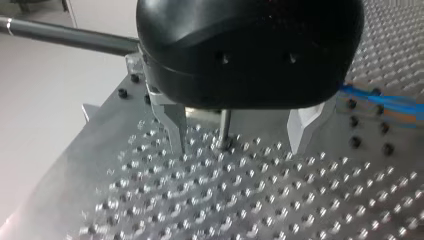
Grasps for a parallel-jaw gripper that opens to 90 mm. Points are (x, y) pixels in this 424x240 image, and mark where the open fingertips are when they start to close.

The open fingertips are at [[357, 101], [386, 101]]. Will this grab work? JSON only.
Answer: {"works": false, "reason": "too_narrow"}

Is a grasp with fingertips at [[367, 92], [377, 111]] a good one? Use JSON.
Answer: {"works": true}

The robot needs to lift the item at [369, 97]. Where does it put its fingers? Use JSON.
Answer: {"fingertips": [[366, 88], [377, 116]]}

